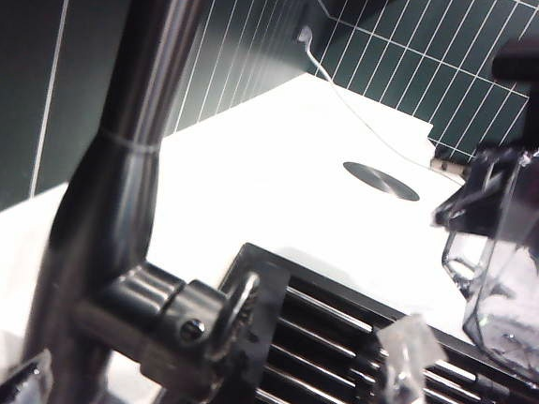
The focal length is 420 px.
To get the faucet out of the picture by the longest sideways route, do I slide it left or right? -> right
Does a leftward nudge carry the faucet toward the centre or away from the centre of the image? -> away from the centre
